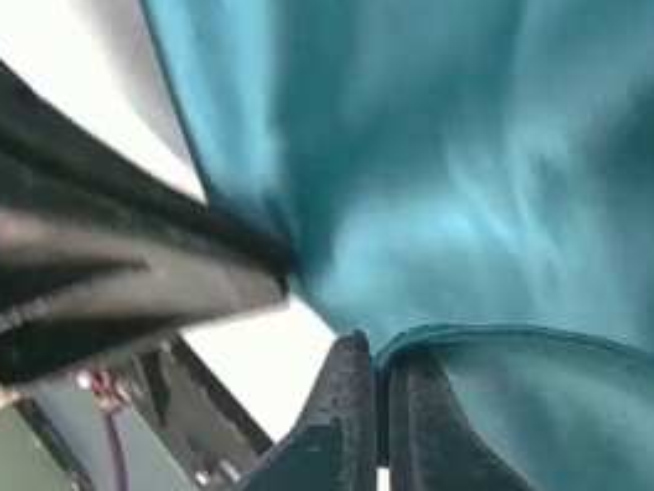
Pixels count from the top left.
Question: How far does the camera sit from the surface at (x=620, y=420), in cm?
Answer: 18.2 centimetres

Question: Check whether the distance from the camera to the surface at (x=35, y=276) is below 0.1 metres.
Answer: no

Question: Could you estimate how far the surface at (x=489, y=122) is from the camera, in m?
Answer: 0.175 metres

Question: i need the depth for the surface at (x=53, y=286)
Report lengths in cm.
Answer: 27.0 centimetres

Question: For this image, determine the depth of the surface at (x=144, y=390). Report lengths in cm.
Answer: 52.6 centimetres

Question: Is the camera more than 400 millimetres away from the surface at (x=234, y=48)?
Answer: no

